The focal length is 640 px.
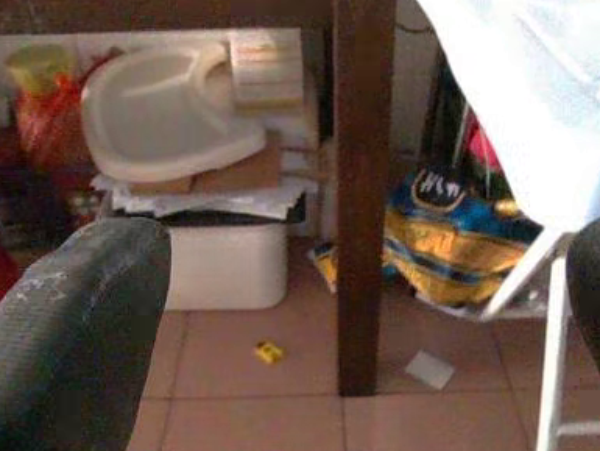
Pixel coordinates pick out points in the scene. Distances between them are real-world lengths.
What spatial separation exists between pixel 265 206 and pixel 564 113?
0.811m

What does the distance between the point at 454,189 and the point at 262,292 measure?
15.57 inches

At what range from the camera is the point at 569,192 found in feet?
0.823

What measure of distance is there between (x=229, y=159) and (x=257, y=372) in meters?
0.370

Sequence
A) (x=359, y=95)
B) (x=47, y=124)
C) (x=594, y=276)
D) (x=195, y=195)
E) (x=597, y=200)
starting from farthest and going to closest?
(x=47, y=124) > (x=195, y=195) > (x=359, y=95) > (x=597, y=200) > (x=594, y=276)

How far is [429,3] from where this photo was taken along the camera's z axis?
49.1 cm

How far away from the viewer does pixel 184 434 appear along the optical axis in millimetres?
1006

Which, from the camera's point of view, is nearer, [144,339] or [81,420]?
[81,420]

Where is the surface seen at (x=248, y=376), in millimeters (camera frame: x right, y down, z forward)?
(-87, 257, 1089)

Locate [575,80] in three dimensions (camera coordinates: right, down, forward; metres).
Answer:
(0.128, -0.068, 0.286)

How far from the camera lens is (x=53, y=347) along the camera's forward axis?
0.066m

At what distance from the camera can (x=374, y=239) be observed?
84.2 centimetres

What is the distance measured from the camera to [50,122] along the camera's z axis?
1.254 meters

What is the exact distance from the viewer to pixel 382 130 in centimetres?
73.2

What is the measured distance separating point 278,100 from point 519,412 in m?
0.713

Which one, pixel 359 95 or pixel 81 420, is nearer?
pixel 81 420

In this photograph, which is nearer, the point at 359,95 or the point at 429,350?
the point at 359,95

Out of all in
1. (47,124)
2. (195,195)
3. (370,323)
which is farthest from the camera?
(47,124)

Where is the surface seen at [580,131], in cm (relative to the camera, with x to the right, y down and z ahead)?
(11.1, -3.7, 24.4)

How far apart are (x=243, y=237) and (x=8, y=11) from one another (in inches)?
20.77

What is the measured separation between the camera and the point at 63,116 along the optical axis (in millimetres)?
1256

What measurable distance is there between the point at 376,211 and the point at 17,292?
2.460ft

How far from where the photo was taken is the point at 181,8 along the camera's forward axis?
2.157 feet
